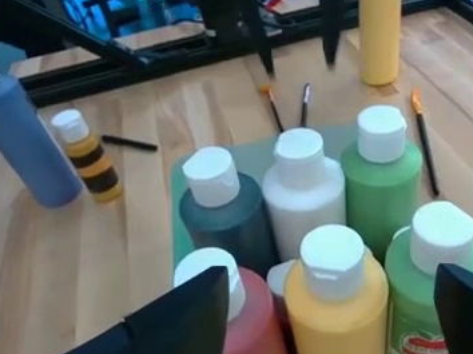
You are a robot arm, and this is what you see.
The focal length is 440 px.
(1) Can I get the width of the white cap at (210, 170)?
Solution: 2.7 cm
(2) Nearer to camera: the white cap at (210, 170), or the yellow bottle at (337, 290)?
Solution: The yellow bottle
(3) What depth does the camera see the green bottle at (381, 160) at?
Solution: 25.1 cm
